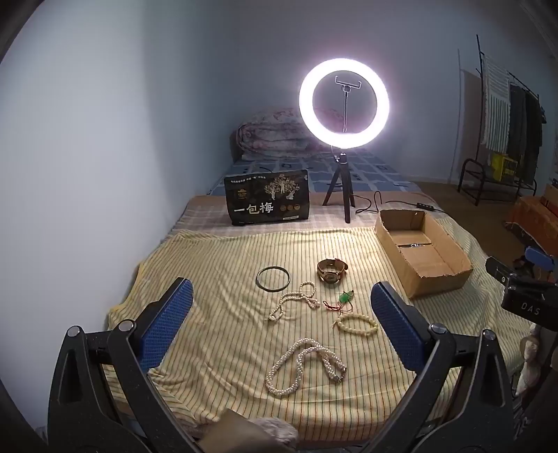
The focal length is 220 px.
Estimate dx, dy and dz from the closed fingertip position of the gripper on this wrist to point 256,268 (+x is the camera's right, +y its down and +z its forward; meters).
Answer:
(-0.050, 0.072, 0.331)

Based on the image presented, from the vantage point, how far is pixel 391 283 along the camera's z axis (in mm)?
391

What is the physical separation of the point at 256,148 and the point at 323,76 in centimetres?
88.8

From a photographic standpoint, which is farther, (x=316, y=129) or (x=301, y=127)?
(x=301, y=127)

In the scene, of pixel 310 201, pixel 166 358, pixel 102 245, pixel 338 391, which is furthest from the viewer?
pixel 310 201

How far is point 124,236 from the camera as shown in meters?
0.403

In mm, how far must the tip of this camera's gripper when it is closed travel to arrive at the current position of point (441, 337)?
98

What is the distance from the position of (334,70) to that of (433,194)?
1.729 m

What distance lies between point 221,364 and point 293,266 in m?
0.260

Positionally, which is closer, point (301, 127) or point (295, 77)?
point (301, 127)

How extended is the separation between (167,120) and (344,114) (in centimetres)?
53.9

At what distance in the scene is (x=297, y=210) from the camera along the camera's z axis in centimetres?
62.5

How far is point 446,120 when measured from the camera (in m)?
1.508

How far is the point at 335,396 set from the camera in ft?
0.710

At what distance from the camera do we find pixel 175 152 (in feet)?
2.095

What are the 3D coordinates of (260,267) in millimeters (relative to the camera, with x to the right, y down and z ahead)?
(-41, 105, 464)

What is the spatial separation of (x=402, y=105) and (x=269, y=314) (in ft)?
6.669

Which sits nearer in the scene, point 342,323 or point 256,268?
point 342,323

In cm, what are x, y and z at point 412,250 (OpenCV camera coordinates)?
(33.5, 7.6, 46.7)

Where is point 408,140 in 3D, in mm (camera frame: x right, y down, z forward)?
(1229, -754, 1690)

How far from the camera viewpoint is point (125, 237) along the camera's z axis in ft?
1.334

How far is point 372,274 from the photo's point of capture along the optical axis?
16.51 inches

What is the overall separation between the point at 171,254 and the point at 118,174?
0.243 meters

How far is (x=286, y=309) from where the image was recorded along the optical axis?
36.7 centimetres

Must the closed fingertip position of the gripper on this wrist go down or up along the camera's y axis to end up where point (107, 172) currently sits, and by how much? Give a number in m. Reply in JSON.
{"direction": "up", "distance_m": 0.136}

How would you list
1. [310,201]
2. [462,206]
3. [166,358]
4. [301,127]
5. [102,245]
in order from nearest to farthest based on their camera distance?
1. [166,358]
2. [102,245]
3. [310,201]
4. [301,127]
5. [462,206]

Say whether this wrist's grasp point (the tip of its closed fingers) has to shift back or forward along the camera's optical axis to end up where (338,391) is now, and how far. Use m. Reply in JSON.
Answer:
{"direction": "forward", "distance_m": 0.093}
